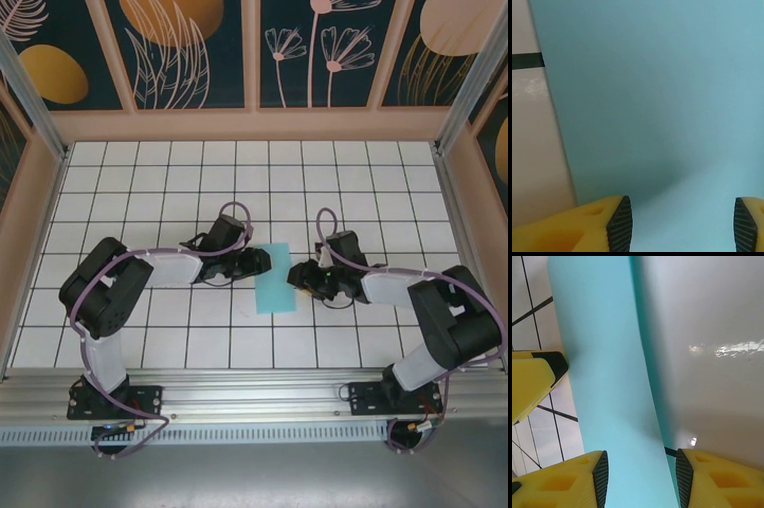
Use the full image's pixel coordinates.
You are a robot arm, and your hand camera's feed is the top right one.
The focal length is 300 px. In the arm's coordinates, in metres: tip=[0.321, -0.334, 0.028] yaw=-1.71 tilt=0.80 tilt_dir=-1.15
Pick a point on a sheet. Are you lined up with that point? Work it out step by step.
Sheet: at (658, 86)
Where the gripper would land if lowered straight down: (649, 193)
Offset right in the image ~ 0.004 m
Offset up in the image ~ 0.039 m
Image right, in the arm's axes = (cos(yaw), sin(yaw)) = (cos(-1.71), sin(-1.71)) = (-0.139, -0.990)
Image up, in the arm's axes = (-sin(yaw), cos(yaw)) = (0.990, -0.139)
Move = offset right * image right + offset up * image up = 0.004 * (-0.139, -0.990) + 0.039 * (0.990, -0.139) = (0.038, -0.009) m
New position = tip + move = (0.321, -0.334) + (0.038, -0.009) = (0.359, -0.343) m
Length of the move = sqrt(0.038**2 + (-0.009)**2) = 0.039 m
Lined up (within 0.02 m)? 0.039 >= 0.02, so no
